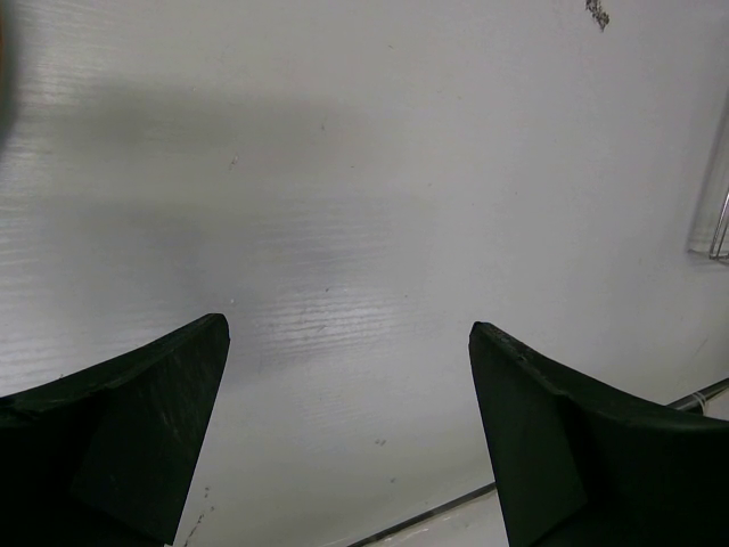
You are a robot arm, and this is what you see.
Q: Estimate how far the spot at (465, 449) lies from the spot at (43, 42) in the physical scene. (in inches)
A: 14 inches.
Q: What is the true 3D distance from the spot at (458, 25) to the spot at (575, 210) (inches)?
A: 7 inches.
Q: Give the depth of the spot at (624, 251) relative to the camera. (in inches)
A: 16 inches.
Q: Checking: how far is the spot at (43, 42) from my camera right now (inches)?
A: 7 inches.
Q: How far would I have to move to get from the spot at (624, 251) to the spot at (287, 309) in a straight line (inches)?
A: 13 inches.
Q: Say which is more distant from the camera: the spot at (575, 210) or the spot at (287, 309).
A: The spot at (575, 210).
